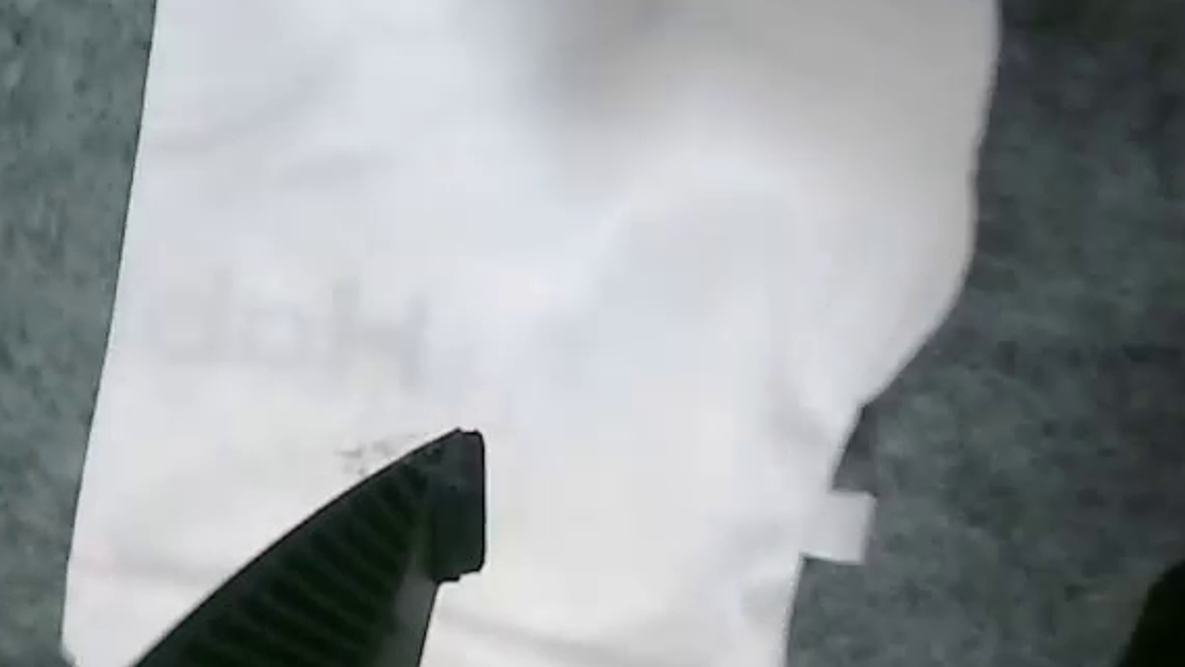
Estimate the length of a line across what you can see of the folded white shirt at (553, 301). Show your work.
Real size ≈ 16.0 cm
Edges: (127, 220), (899, 367)
Size in the image = √((899 - 127)² + (367 - 220)²) = 786 px
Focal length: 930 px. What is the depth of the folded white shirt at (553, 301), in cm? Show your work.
Distance from the camera = focal length · real size / size in the image = 930 · 16.0 / 786 = 18.9 cm
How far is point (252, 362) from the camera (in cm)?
20.1
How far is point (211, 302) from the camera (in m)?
0.197
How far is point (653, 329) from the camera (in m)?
0.191
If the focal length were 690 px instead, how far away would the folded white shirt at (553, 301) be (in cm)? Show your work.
Distance from the camera = focal length · real size / size in the image = 690 · 16.0 / 786 = 14.0 cm
